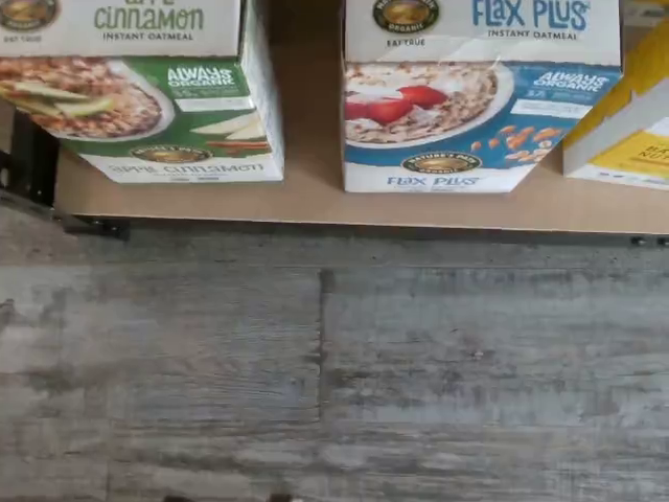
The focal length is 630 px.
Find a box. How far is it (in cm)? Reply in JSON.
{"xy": [463, 91], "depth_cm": 30.5}
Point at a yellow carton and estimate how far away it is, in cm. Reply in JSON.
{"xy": [619, 145], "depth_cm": 38.7}
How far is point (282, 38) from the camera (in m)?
0.490
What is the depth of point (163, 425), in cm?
54.2
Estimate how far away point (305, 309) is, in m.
0.549
